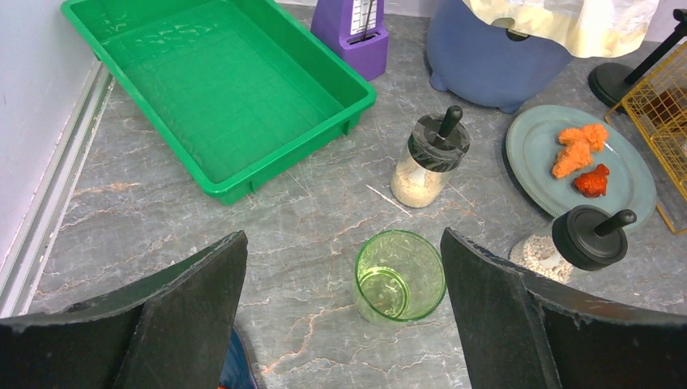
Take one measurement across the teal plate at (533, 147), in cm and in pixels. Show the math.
Actual size: about 22.2 cm
Edge pixels: (506, 150), (653, 181)
Size in pixels = sqrt((653 - 506)^2 + (181 - 150)^2) = 150 px
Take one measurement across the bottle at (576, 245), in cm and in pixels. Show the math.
Actual size: about 6.2 cm
Edge pixels: (563, 214), (588, 273)
Size in pixels = sqrt((588 - 563)^2 + (273 - 214)^2) = 64 px
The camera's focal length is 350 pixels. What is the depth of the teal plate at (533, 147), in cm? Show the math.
Depth = focal length * actual size / size in pixels = 350 * 22.2 / 150 = 51.8 cm
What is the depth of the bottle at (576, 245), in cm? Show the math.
Depth = focal length * actual size / size in pixels = 350 * 6.2 / 64 = 33.9 cm
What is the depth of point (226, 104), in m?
0.482
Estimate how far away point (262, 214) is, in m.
0.415
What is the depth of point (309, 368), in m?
0.343
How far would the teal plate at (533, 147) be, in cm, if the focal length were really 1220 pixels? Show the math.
Depth = focal length * actual size / size in pixels = 1220 * 22.2 / 150 = 180.6 cm
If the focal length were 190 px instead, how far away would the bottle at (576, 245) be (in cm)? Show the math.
Depth = focal length * actual size / size in pixels = 190 * 6.2 / 64 = 18.4 cm
